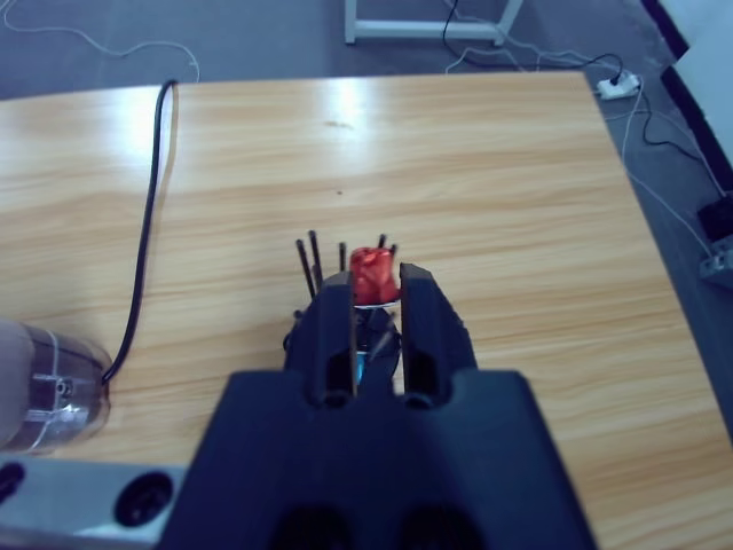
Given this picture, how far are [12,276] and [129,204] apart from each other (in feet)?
0.44

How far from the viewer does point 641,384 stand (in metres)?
0.36

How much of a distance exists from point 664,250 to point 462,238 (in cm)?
142.5

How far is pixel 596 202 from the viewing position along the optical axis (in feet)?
1.41

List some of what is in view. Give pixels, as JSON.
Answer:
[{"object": "red capsule", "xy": [372, 274]}]

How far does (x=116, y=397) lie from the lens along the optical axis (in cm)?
31.0

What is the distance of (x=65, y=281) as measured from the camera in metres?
0.34

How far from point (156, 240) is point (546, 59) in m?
1.97

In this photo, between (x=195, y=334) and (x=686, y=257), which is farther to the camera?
(x=686, y=257)

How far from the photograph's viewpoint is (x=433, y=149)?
0.43 meters

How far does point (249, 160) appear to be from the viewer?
0.40 m

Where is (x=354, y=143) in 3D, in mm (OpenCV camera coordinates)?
(-27, -184, 425)

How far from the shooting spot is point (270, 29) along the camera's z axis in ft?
4.90

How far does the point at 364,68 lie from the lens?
58.31 inches

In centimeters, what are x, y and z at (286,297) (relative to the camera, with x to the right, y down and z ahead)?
(-9.3, 0.7, 35.6)

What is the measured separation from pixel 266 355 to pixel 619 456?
0.36m

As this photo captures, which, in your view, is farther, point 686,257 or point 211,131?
point 686,257

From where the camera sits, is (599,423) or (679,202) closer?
(599,423)
